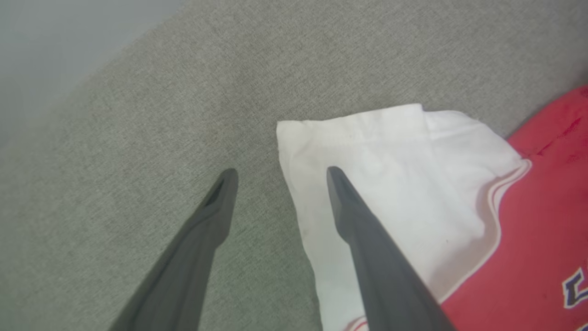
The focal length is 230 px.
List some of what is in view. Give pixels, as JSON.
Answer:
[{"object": "letter fragment", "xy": [571, 290]}]

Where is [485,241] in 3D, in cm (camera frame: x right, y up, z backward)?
(11.7, -5.2, -13.4)

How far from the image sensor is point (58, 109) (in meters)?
0.16

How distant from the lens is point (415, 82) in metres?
0.15

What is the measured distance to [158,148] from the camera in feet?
0.49

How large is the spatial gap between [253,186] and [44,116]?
0.17m

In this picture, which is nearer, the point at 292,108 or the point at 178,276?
the point at 178,276

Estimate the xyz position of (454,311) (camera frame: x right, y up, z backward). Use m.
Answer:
(0.099, -0.096, -0.133)

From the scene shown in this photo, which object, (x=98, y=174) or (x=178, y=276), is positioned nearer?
(x=178, y=276)

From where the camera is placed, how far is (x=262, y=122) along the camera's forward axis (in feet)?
0.49

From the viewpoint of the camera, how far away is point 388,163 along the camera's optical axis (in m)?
0.14

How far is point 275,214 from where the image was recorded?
5.56 inches

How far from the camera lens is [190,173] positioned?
0.14 meters

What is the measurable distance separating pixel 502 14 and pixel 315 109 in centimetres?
15.7

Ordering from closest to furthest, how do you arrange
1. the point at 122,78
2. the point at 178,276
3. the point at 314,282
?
the point at 178,276
the point at 314,282
the point at 122,78

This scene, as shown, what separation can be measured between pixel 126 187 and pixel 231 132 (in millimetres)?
79

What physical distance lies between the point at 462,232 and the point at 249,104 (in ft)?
0.52

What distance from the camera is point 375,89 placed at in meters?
0.15
